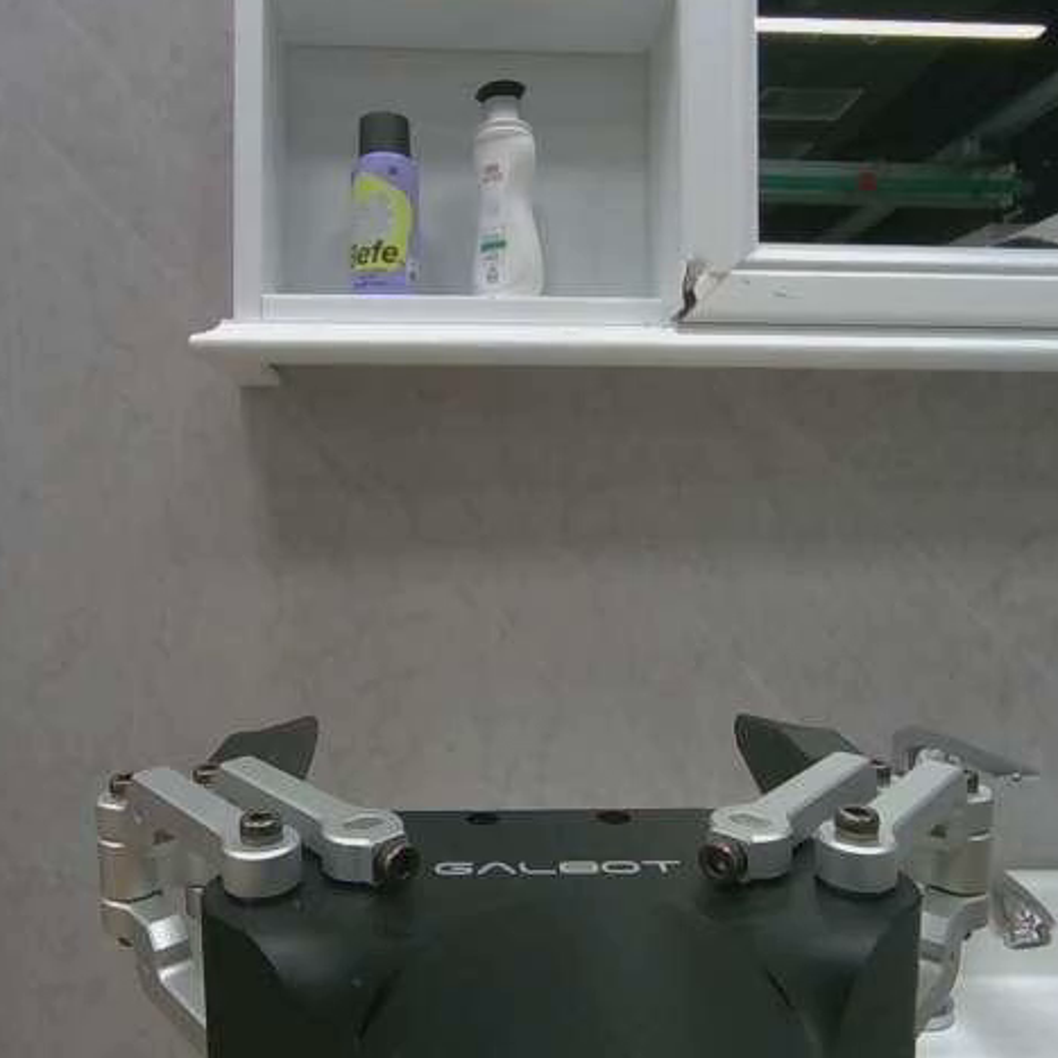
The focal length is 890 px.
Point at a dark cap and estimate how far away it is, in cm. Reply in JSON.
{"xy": [384, 132], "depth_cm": 56.4}
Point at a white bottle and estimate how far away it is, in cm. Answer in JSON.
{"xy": [506, 152], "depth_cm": 57.2}
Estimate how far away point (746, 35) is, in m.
0.55
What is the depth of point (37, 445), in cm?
64.3
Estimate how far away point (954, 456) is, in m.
0.67
